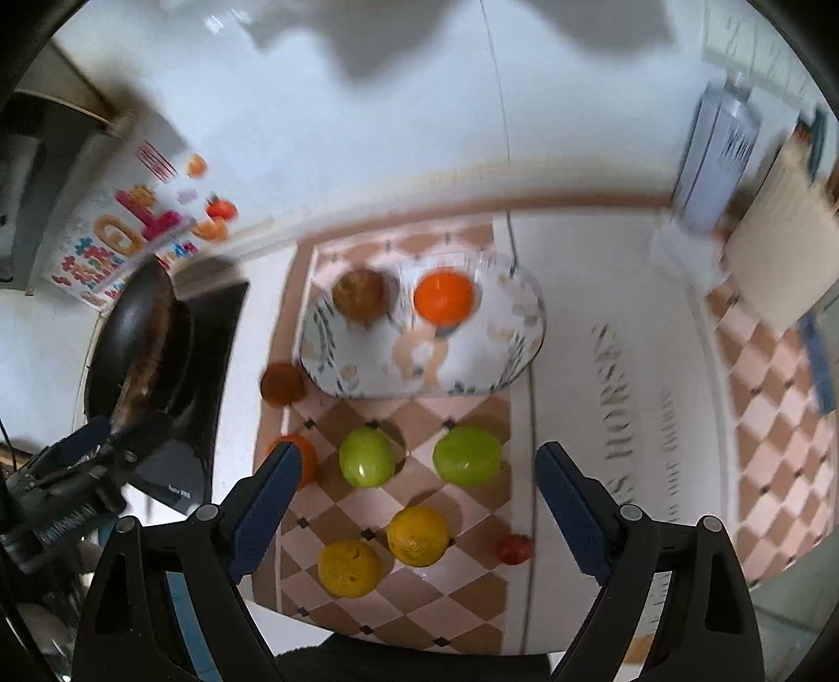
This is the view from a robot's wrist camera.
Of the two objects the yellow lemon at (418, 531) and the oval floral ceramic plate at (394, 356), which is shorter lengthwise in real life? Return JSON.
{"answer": "yellow lemon"}
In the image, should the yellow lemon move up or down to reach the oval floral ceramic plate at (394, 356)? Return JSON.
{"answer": "up"}
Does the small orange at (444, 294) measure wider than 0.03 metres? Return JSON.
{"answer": true}
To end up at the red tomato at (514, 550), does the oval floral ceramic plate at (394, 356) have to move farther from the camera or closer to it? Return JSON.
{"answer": "closer"}
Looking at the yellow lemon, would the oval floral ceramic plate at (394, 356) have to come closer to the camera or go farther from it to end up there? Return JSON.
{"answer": "closer"}
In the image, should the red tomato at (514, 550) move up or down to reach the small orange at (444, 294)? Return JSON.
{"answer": "up"}
